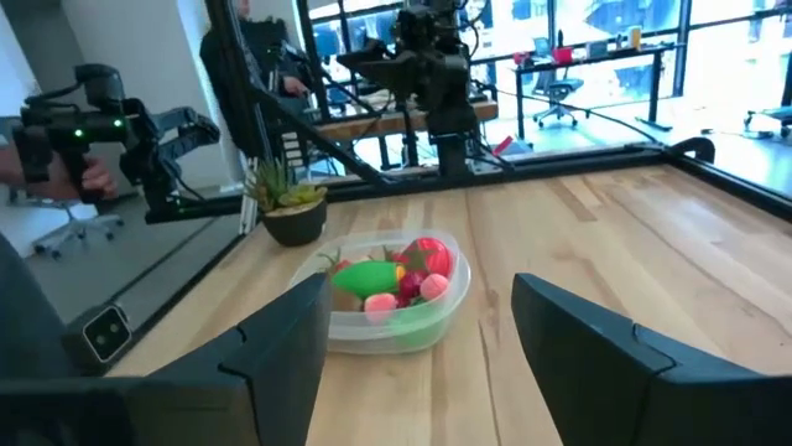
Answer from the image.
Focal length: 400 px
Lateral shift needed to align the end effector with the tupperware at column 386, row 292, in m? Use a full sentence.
The horizontal offset in the image from the tool tip to the tupperware at column 386, row 292 is 0.018 metres left.

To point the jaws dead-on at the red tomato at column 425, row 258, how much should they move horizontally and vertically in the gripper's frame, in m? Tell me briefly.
Shift 0.019 metres right and 0.122 metres down.

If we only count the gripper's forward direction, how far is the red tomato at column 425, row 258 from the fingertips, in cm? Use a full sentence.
Only counting the approach direction, the red tomato at column 425, row 258 is forward of the fingertip plane by 27.1 centimetres.

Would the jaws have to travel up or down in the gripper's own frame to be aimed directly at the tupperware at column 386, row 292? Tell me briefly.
It's down.

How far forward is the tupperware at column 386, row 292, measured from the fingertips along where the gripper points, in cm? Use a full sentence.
Moving straight along its axis, the tool tip reaches the level of the tupperware at column 386, row 292 after 23.4 centimetres.

